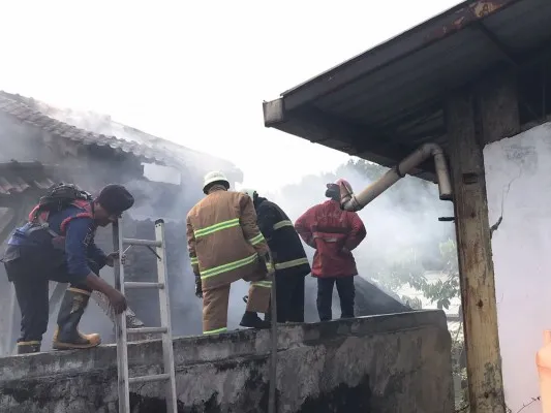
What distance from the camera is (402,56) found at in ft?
13.1

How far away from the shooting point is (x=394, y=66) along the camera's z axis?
14.1ft

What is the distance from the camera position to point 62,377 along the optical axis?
153 inches

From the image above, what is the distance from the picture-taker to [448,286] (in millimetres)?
13613

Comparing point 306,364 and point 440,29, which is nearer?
point 440,29

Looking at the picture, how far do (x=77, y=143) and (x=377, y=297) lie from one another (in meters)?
6.36

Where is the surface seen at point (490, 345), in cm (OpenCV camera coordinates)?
(178, 115, 438)

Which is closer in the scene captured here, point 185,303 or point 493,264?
point 493,264

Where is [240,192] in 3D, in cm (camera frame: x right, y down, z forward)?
(-34, -14, 537)

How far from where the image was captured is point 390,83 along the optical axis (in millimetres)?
4641

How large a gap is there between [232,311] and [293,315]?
4.79 metres

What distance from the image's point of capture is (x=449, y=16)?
377cm

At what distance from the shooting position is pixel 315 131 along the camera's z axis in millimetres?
4940

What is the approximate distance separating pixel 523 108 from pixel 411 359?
3.48 meters

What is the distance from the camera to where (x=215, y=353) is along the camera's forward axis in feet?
15.5

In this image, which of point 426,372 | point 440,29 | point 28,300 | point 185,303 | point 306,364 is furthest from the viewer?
point 185,303

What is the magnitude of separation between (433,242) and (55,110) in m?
11.5

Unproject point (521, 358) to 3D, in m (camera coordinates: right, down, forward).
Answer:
(1.94, 1.20, 4.17)

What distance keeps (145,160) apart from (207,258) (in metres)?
5.63

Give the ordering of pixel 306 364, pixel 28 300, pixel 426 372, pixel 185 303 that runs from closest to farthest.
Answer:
pixel 28 300
pixel 306 364
pixel 426 372
pixel 185 303

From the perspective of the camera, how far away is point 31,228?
456 cm

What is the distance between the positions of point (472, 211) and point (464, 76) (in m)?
1.19

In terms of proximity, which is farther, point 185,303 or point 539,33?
point 185,303
